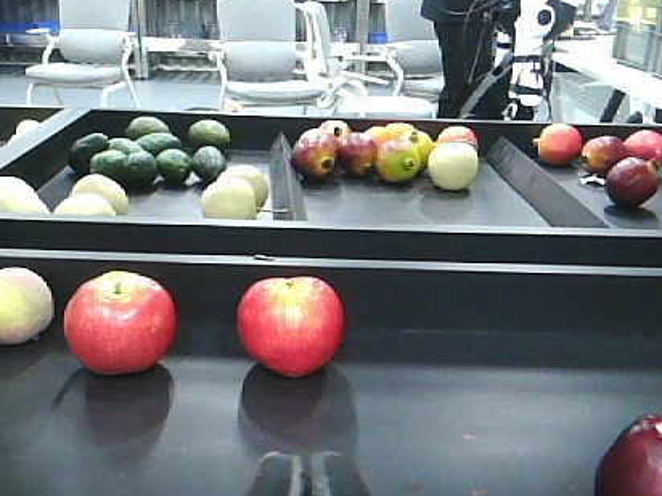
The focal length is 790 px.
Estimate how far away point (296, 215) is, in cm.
110.3
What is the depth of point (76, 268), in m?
0.821
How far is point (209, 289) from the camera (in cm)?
82.8
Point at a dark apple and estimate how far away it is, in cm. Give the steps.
Location: (121, 315)
Edge pixels: (63, 323), (175, 323)
Size in pixels = 175 - 63 = 112 px
Physical size: about 9.8 cm
Distance = focal length * physical size / size in pixels = 790 * 9.8 / 112 = 69.1 cm
